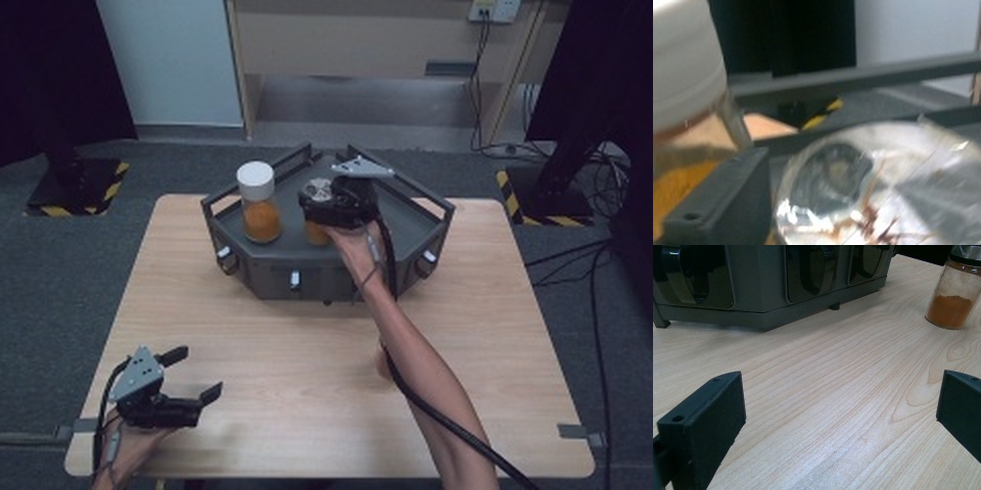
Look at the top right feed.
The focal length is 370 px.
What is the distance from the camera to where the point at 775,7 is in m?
1.472

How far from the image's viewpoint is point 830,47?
5.695 feet

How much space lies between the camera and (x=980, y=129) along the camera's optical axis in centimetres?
28.1

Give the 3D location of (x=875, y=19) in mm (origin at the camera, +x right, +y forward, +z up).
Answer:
(290, 1835, 501)

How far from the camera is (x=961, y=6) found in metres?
1.473

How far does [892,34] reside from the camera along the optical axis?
5.920 ft

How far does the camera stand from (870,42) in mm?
1927

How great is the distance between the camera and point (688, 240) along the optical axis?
68 millimetres

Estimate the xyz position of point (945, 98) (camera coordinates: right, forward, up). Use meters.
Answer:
(0.603, 1.696, 0.113)

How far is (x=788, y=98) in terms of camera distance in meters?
0.309

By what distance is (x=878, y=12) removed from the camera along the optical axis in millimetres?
1801
